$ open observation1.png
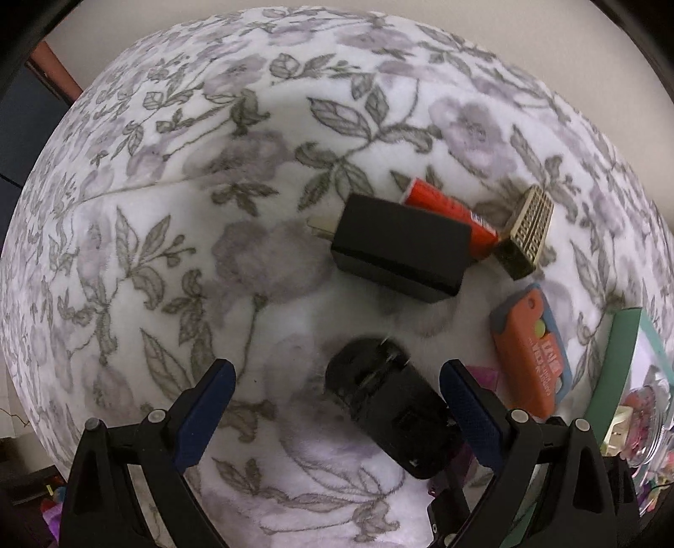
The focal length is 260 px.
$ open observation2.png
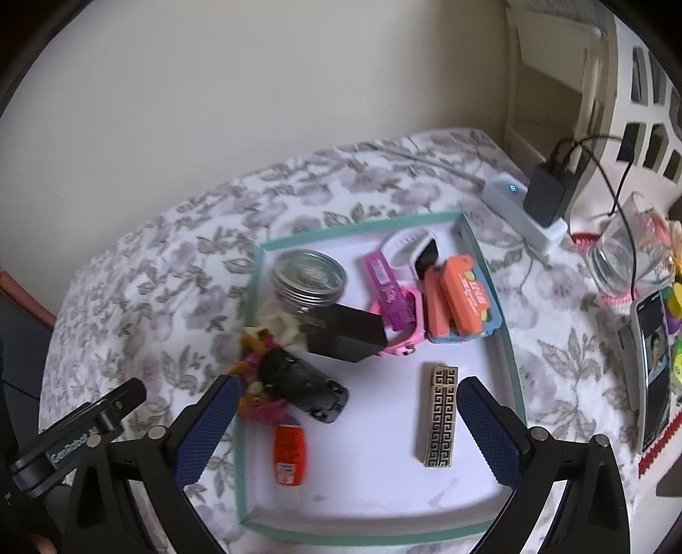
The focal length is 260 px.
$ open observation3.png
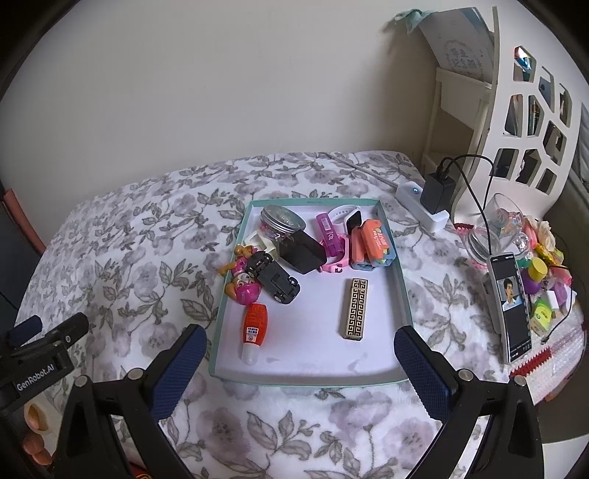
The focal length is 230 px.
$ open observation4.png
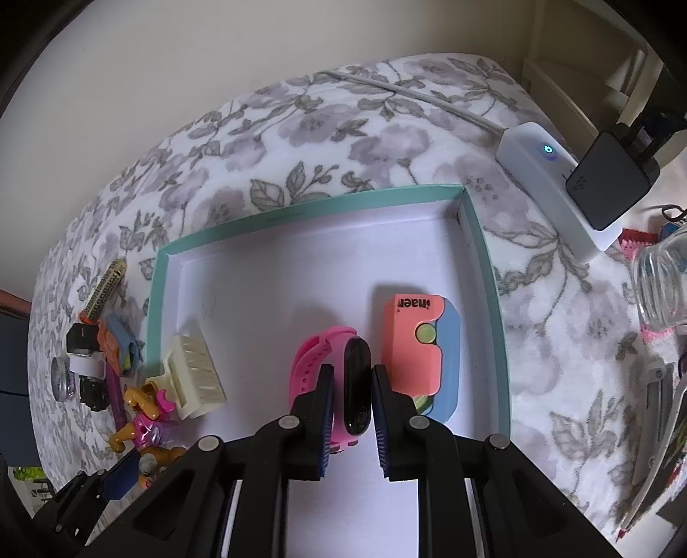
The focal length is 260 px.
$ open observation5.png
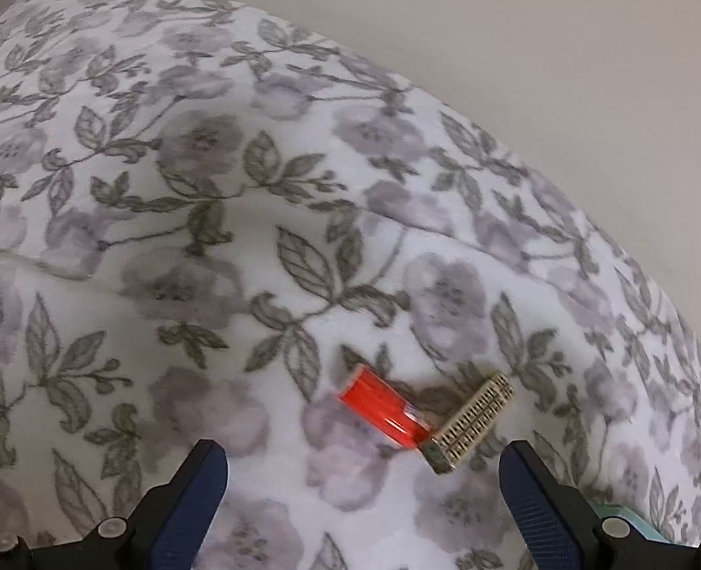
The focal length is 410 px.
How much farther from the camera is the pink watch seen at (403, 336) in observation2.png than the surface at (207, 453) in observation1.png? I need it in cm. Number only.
10

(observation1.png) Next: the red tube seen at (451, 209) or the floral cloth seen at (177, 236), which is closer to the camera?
red tube

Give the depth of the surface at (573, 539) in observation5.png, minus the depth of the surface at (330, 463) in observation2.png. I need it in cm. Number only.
-13

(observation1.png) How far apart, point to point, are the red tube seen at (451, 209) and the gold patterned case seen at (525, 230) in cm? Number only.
4

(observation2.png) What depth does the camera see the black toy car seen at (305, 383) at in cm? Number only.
19

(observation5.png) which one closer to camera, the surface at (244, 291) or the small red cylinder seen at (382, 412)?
small red cylinder seen at (382, 412)

